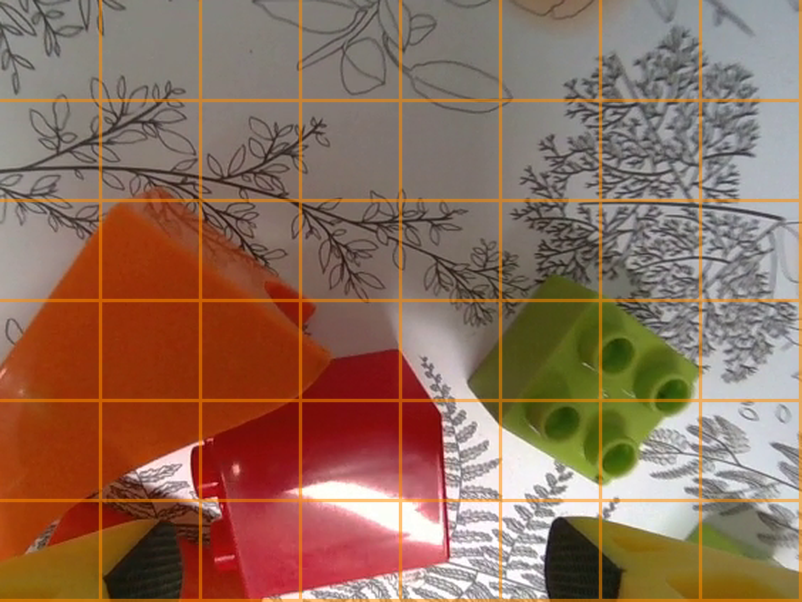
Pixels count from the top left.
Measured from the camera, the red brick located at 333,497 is ninety-three millimetres away.
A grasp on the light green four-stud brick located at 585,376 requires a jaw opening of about thirty-six millimetres.
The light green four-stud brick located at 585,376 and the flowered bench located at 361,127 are sixty-five millimetres apart.
